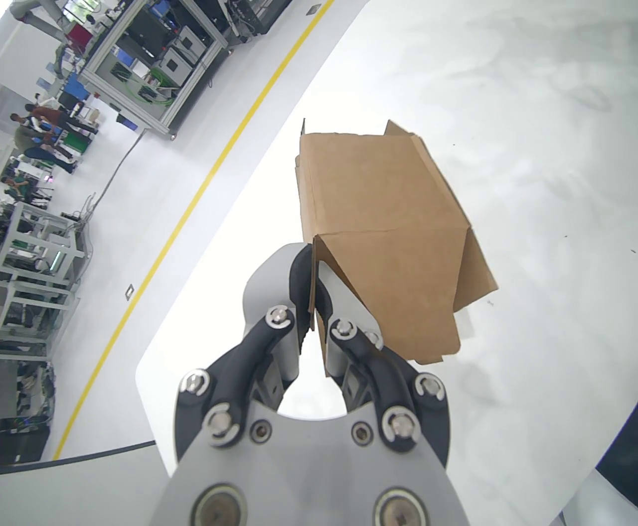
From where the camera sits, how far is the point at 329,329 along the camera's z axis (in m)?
0.09

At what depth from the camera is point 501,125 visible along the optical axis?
10.66 inches

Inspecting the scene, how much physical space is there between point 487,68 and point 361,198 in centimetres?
35.7

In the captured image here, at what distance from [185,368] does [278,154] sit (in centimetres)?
44.4

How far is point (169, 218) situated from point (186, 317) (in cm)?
189.6

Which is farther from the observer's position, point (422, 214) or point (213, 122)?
point (213, 122)

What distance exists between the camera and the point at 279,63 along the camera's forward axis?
6.138 ft

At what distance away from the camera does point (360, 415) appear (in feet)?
0.20

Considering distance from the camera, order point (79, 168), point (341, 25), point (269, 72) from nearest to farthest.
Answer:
point (341, 25) → point (269, 72) → point (79, 168)

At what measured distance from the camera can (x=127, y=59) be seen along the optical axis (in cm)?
244.2

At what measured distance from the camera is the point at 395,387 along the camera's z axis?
66mm

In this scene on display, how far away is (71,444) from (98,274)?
1.68 metres

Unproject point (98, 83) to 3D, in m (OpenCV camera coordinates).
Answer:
(-1.887, -1.618, 1.931)

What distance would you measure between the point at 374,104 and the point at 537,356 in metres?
0.40

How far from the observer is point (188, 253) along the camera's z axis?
1.73m

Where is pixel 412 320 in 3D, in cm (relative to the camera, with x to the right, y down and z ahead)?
(5.2, 2.8, 12.1)

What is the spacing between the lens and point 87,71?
1.85 m

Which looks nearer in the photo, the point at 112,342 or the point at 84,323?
the point at 112,342

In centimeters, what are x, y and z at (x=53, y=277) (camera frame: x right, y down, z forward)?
(-321.6, 15.6, 277.0)

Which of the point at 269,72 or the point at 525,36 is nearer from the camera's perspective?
the point at 525,36

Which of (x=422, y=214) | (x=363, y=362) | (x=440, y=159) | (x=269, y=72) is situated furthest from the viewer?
(x=269, y=72)

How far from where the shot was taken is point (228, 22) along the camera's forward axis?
2.32 m

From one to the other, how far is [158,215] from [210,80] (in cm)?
163.4
